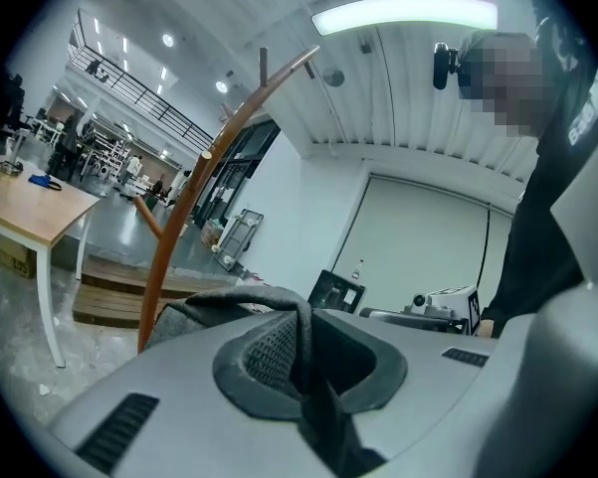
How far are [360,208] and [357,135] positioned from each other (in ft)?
3.655

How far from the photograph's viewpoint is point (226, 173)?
483.4 cm

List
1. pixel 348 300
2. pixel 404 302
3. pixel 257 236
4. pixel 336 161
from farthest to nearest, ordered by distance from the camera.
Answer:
pixel 257 236, pixel 336 161, pixel 404 302, pixel 348 300

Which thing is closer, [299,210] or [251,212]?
[299,210]

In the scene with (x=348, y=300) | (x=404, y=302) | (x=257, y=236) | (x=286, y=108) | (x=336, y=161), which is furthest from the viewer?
(x=257, y=236)

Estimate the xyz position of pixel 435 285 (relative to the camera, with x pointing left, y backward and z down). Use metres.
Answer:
(-1.537, -1.302, 0.543)

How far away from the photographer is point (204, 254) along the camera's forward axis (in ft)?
8.290

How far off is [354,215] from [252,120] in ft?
19.877

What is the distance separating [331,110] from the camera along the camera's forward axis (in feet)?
5.316

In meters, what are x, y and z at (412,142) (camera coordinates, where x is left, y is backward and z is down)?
(-1.482, -1.461, -1.267)

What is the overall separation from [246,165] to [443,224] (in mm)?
4924

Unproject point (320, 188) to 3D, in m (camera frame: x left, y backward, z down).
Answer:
(-0.336, -2.225, -0.786)

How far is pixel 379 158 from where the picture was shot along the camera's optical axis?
5.863 feet

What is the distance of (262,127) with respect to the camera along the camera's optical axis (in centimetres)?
481.1

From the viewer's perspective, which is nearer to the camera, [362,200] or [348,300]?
[348,300]

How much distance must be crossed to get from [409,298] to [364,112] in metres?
2.337

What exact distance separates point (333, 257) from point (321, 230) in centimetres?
41.0

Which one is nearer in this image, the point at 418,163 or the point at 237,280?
the point at 418,163

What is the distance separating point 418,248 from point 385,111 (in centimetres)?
170.0

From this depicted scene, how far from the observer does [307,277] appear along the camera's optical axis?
1.903 metres

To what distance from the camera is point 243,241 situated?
8.345 feet

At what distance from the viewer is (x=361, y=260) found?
141.2 cm

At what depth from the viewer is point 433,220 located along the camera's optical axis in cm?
148.9
